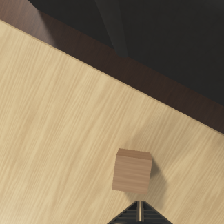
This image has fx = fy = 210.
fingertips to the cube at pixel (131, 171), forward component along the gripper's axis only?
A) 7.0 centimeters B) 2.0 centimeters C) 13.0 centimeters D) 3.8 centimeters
A
